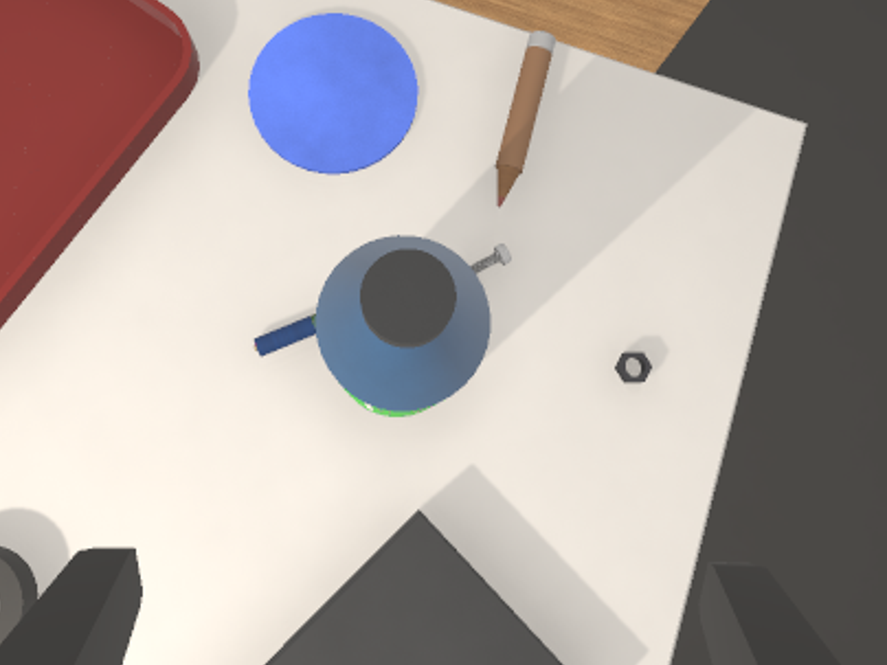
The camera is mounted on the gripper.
Give the horizontal offset in the image from the fingertips to the bolt. (Unit: millimeters) Tell me briefly. Answer: About 34 mm to the right, I think.
Work out how far the gripper fingertips are from the battery. (Unit: millimeters) Tell me briefly. Answer: About 359 mm straight-line.
In the direction the gripper is pointing, how far off is the nut (millimeters)? Tell me briefly. Answer: Something like 315 mm.
What's the distance from the claw tips to the marker (millimeters)? Tell me briefly. Answer: 401 mm in a straight line.
